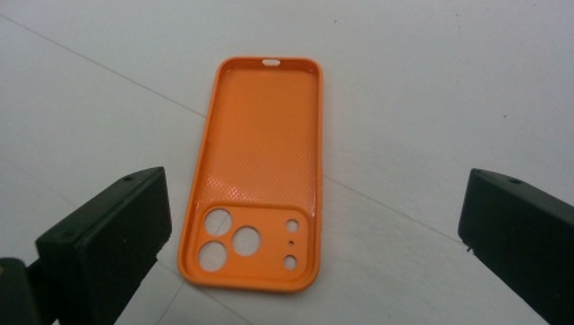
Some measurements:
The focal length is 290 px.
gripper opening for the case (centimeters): 7.8
